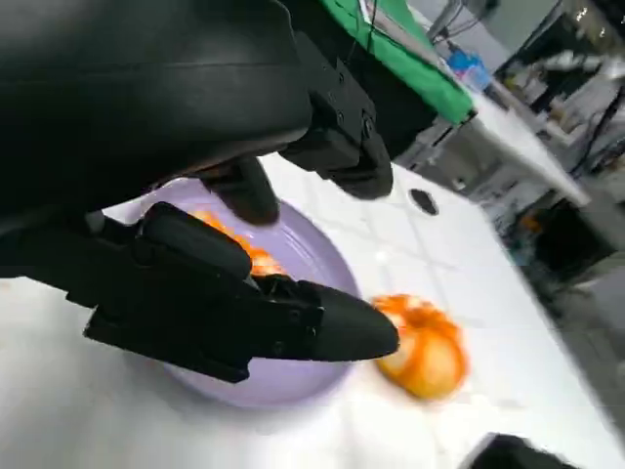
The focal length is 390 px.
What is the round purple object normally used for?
Serving food

Is the spot at pixel (557,404) more in the foreground than the plate seen at (293,376)? Answer in JSON.
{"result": false}

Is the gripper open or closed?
The gripper is open.

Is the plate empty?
No, something orange is on it

The orange bread seen at (427,345) — depth? Use cm. Answer in JSON.
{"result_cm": 32.2}

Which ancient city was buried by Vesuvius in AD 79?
Pompeii

How much more depth does the spot at pixel (437,243) have than the spot at pixel (281,169)? Use cm. Answer in JSON.
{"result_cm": 11.2}

